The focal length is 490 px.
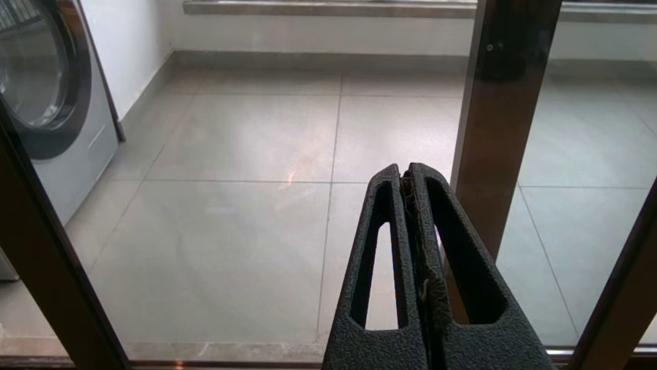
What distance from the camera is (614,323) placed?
76.3 cm

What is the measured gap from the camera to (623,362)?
2.731 feet

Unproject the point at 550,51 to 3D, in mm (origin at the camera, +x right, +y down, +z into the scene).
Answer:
(231, -139, 495)

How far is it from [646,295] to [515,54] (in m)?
0.47

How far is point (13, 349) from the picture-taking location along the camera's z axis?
106.6 cm

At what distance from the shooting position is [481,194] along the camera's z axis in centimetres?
63.1

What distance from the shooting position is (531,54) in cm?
50.1

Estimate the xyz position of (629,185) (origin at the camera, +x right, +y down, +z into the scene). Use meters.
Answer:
(0.382, 0.000, 0.591)

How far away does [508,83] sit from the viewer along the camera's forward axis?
1.724 feet

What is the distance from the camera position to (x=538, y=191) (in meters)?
0.61

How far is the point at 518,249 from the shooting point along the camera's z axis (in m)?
0.69

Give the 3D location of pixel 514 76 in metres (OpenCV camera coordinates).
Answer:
(0.202, -0.119, 0.519)

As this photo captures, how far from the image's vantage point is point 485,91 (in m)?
0.54
